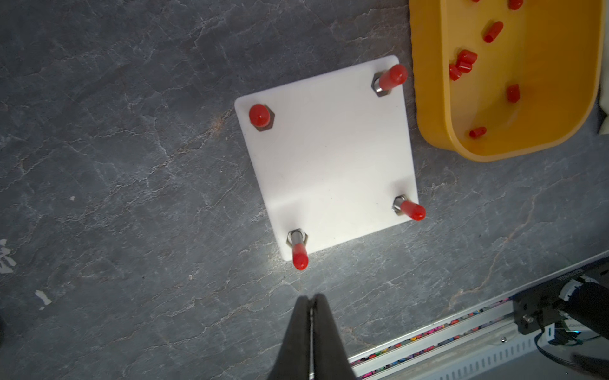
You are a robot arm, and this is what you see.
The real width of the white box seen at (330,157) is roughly 11 cm.
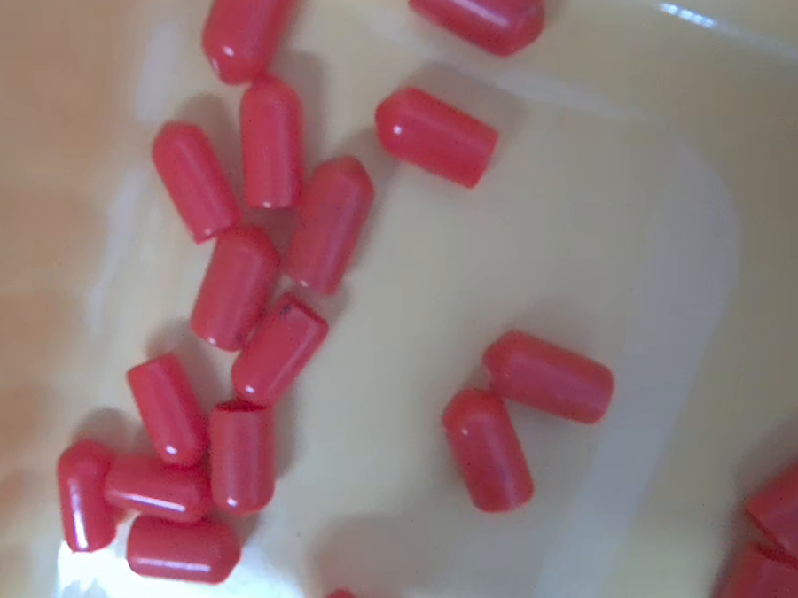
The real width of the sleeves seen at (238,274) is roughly 1 cm.
